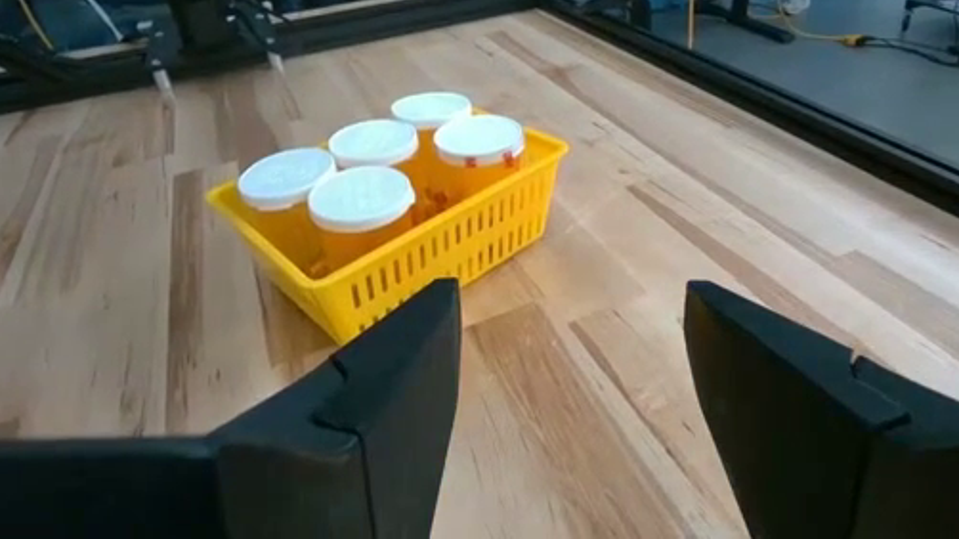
the basket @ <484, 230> horizontal offset from tool tip (cm) = left by 3.0
the round white cap @ <373, 144> fingertip range (cm) = 22.3
fingertip approach distance the basket (cm) = 18.3
